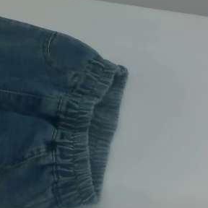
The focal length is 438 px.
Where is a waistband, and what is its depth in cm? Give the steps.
Pixel: (76, 144)
Endpoints: (58, 127), (111, 139)
Size in the image = √((111 − 58)² + (139 − 127)²) = 54 px
Physical size ≈ 6.5 cm
Distance from the camera = focal length × physical size / size in the image = 438 × 6.5 / 54 = 52.7 cm
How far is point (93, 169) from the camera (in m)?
0.492
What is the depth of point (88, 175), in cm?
48.3
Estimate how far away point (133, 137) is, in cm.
51.9
